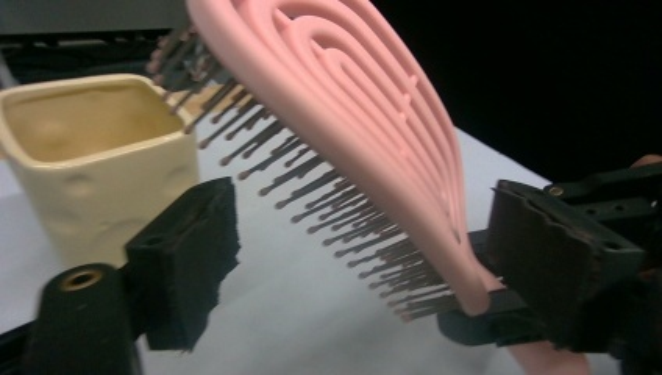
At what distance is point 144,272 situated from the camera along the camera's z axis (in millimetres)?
63

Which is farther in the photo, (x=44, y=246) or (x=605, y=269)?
(x=44, y=246)

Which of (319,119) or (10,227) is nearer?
(319,119)

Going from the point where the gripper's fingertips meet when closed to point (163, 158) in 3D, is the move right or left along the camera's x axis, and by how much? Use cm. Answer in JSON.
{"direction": "left", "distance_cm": 9.9}

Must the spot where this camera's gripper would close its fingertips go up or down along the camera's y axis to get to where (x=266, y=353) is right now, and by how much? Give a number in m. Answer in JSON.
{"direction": "down", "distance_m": 0.097}

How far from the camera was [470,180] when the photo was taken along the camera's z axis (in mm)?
409

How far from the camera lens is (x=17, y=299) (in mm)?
207

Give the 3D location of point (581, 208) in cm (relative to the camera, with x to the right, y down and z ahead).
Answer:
(10.6, 0.9, 14.3)

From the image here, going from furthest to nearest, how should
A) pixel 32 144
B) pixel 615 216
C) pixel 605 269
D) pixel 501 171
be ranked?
pixel 501 171
pixel 32 144
pixel 615 216
pixel 605 269

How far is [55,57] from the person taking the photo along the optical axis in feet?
5.23

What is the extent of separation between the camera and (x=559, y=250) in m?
0.07

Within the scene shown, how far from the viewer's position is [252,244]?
274mm

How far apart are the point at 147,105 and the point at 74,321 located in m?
0.20

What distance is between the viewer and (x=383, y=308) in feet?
0.84

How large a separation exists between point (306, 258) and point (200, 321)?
0.20 m

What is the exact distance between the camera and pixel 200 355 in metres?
0.20

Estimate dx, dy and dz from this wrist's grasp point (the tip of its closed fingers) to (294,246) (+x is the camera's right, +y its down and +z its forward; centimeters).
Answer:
(-4.0, 4.1, 16.9)

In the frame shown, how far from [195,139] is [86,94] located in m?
0.08

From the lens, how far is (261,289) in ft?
0.81

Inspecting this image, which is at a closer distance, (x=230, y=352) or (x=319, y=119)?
(x=319, y=119)

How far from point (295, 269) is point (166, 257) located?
0.21 m

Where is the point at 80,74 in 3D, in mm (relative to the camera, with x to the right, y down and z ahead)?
(-1143, -519, 1532)

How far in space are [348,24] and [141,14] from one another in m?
1.71

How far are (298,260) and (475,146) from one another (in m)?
0.33

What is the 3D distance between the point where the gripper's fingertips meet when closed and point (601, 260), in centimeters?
6.5

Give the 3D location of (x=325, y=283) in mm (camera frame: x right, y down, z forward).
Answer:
(-4, 73, 261)

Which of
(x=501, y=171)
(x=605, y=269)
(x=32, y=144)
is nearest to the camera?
(x=605, y=269)
